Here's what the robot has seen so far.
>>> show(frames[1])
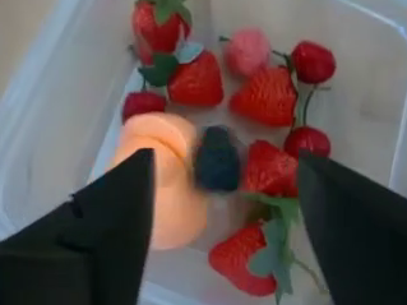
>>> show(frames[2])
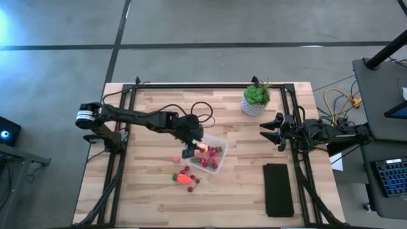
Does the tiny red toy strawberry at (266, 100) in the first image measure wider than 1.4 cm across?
yes

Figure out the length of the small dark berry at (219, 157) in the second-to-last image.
3.0 cm

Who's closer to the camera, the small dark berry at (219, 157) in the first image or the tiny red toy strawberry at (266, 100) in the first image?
the small dark berry

